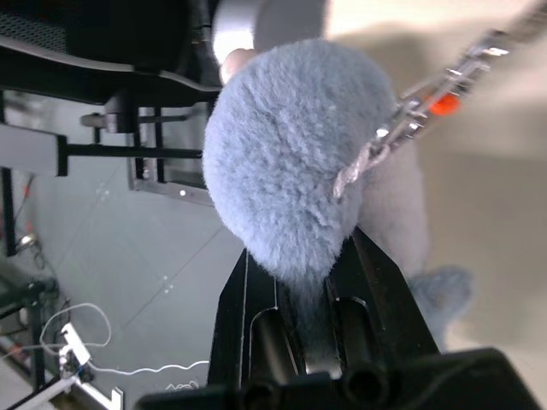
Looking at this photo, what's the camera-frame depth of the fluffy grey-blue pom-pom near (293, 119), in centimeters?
Approximately 6.8 centimeters.

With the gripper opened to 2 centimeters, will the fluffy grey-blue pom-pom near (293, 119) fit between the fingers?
No.

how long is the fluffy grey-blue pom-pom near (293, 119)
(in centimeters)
Approximately 5.0 centimeters.

